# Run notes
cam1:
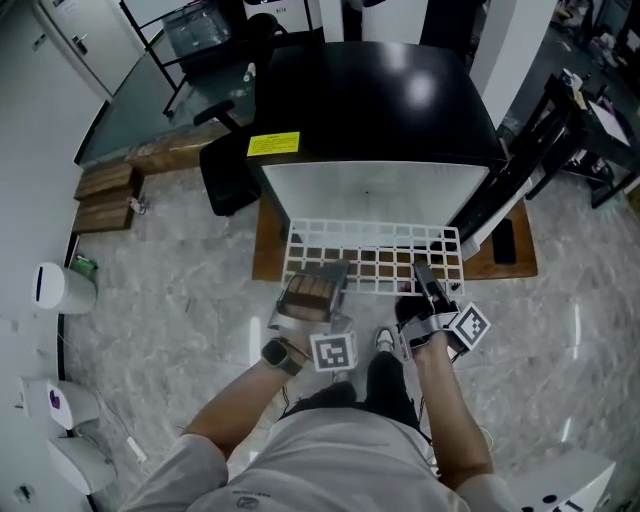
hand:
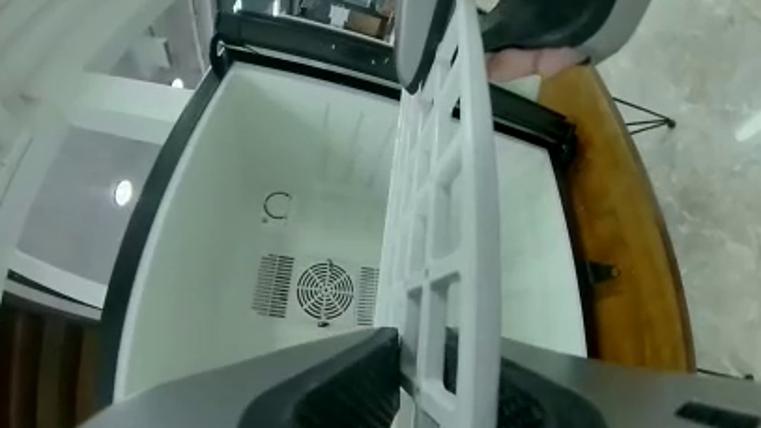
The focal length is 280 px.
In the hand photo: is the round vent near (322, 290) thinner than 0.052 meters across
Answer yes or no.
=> No
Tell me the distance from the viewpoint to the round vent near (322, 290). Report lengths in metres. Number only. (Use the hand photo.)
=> 0.399
